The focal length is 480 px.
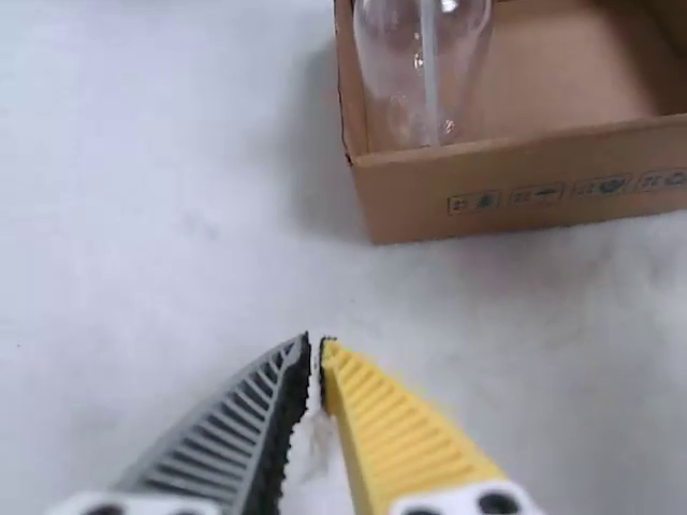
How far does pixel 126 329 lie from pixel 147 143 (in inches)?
4.58

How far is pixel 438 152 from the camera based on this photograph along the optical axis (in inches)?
5.95

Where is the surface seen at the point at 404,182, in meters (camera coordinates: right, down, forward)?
(0.020, -0.026, 0.164)

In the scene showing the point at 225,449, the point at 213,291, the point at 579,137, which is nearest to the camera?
the point at 225,449

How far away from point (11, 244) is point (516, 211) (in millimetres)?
255

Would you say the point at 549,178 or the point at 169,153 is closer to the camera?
the point at 549,178

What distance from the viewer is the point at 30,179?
0.283m

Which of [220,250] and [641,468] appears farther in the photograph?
[220,250]

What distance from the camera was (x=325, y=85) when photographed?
0.270 m

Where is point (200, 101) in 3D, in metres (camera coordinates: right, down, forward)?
(-0.086, -0.093, 0.286)

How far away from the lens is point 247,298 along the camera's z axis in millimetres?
210

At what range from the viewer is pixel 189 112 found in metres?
0.283

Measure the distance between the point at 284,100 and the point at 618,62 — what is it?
16.9 centimetres

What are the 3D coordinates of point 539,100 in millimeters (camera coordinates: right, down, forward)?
(91, -75, 229)

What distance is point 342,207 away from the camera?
0.736 feet

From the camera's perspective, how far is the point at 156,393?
19.7 centimetres

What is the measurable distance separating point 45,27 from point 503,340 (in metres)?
0.406

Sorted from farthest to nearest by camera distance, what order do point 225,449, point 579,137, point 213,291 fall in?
1. point 213,291
2. point 579,137
3. point 225,449

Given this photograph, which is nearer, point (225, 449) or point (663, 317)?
point (225, 449)

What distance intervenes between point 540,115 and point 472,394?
13.4 centimetres

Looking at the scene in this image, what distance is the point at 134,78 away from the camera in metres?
0.312

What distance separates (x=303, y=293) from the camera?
0.206 meters

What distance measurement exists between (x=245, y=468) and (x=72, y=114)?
0.299 metres
